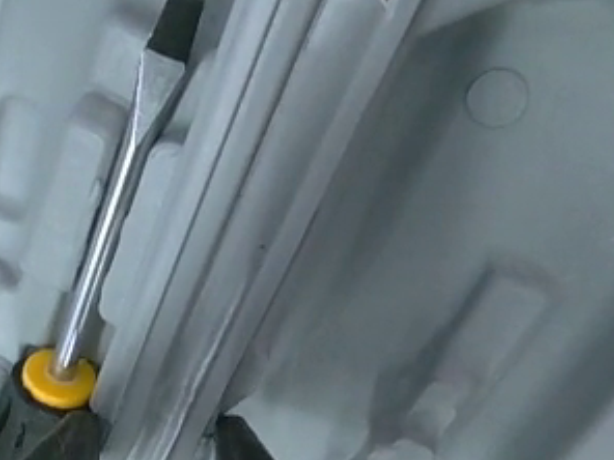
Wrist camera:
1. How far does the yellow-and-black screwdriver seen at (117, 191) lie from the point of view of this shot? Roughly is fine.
13 centimetres
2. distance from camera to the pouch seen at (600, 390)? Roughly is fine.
not in view
